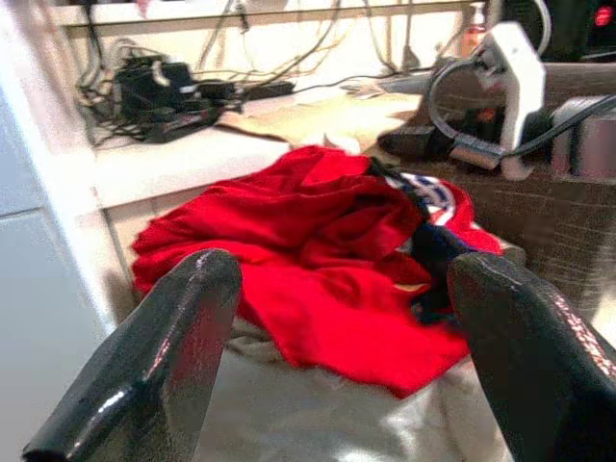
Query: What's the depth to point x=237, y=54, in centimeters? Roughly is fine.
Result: 96 cm.
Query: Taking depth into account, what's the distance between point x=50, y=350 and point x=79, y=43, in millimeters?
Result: 780 mm.
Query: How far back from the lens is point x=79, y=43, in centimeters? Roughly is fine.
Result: 82 cm.
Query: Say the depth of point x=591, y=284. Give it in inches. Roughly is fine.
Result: 17 in.
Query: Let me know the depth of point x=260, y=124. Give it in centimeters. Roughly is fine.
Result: 71 cm.
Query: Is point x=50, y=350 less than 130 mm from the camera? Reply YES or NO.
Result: NO.
